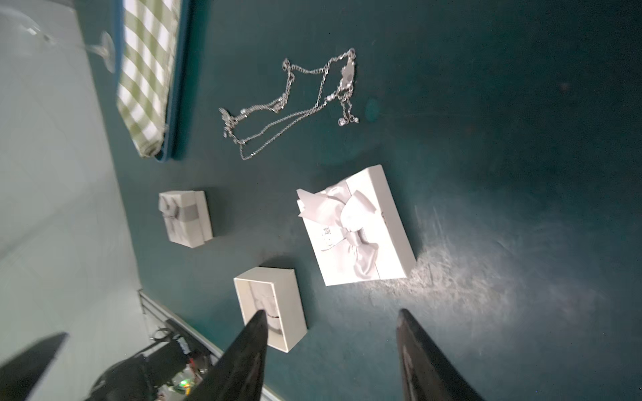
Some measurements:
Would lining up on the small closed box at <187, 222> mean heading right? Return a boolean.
False
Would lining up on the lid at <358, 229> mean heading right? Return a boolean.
True
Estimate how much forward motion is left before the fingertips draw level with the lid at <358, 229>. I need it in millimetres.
75 millimetres
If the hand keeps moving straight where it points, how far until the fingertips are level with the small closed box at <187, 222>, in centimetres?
20.5 centimetres
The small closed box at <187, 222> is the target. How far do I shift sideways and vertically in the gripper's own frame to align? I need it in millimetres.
Left 200 millimetres and down 86 millimetres
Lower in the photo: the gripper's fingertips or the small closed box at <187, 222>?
The gripper's fingertips
